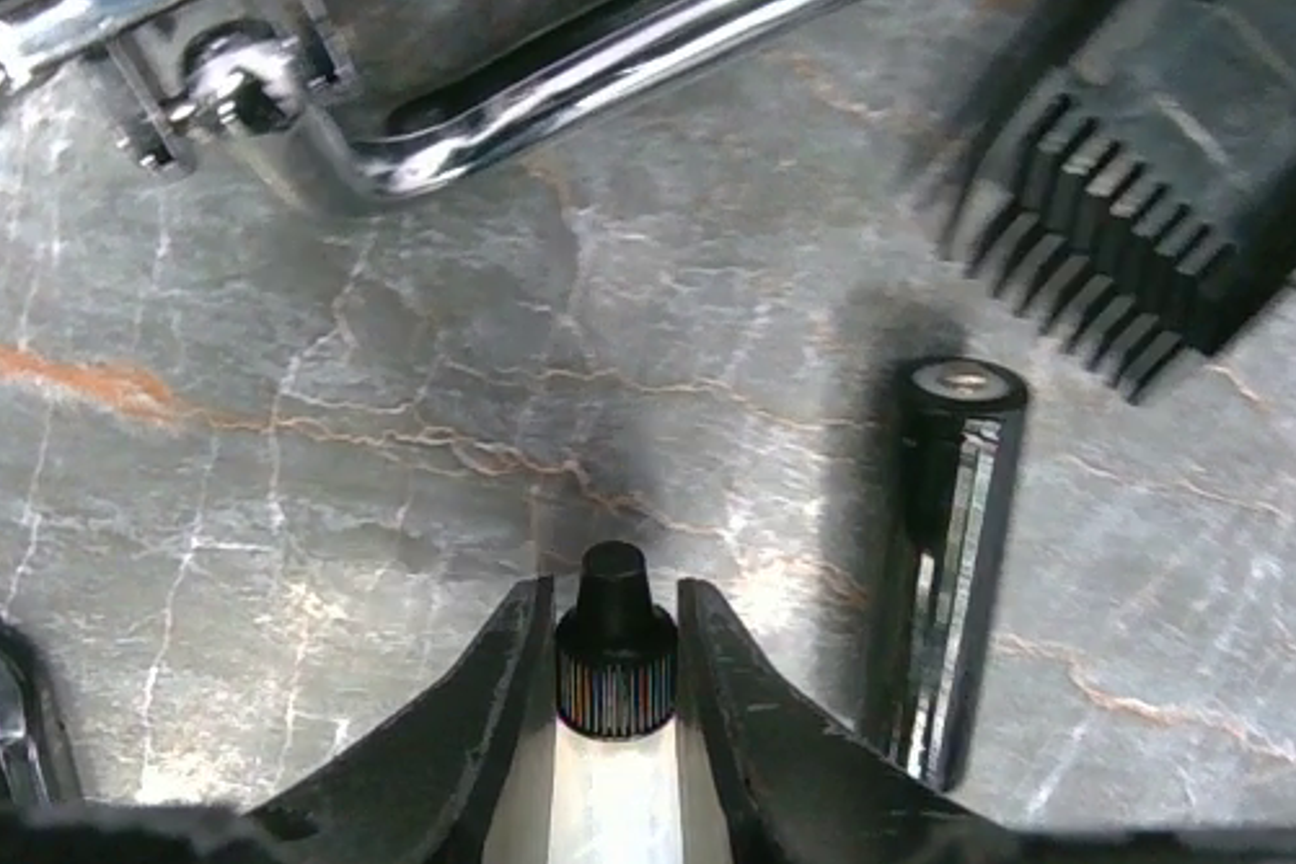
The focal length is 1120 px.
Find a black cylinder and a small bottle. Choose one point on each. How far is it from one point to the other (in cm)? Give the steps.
Black cylinder: pixel (958, 397), depth: about 14.2 cm
Small bottle: pixel (616, 803), depth: about 15.1 cm
Offset in the image plane: about 6.9 cm
Depth offset = 15.1 - 14.2 = 0.9 cm
Distance = sqrt(offset in the image plane^2 + depth offset^2) = sqrt(6.9^2 + 0.9^2) = 7.0 cm
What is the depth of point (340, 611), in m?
0.151
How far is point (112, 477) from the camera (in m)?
0.135
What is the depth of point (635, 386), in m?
0.145
